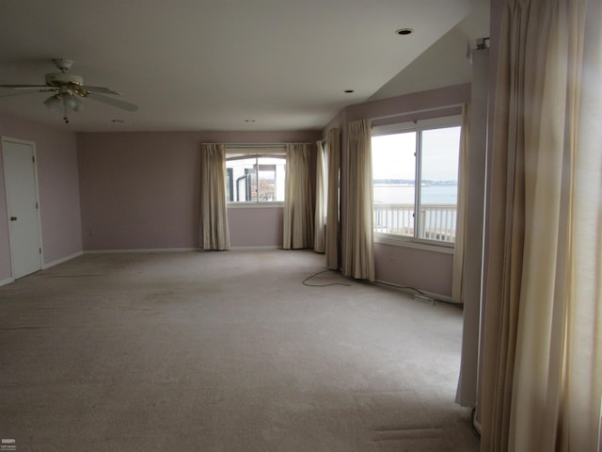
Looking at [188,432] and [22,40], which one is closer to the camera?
[188,432]

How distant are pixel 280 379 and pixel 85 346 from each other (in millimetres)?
1776

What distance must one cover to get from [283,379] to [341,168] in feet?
12.3

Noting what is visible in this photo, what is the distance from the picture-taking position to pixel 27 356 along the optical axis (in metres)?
2.96

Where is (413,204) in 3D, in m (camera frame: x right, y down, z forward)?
(1.48, -0.28, 4.90)

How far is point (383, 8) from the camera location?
2.33 meters

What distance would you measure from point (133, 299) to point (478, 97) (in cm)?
412

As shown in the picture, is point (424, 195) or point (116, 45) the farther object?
point (424, 195)

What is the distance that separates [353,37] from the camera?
2793 millimetres

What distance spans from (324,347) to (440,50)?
278 cm

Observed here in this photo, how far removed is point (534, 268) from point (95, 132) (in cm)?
802

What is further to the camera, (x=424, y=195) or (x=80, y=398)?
(x=424, y=195)

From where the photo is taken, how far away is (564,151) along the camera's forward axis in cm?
130

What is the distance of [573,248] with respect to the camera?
1289 millimetres

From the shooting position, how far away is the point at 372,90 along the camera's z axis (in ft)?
14.5

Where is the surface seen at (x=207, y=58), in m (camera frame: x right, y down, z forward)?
(-0.81, -1.44, 3.22)

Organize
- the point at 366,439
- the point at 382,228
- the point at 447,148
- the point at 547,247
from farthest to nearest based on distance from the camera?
the point at 382,228, the point at 447,148, the point at 366,439, the point at 547,247

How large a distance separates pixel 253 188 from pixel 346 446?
650 centimetres

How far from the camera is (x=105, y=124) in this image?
655 cm

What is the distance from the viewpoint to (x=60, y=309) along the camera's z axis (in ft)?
13.5

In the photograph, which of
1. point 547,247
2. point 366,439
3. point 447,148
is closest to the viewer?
point 547,247

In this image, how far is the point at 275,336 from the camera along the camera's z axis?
3.30 metres

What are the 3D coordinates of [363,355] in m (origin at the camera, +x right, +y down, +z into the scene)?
(0.49, 1.02, 2.94)
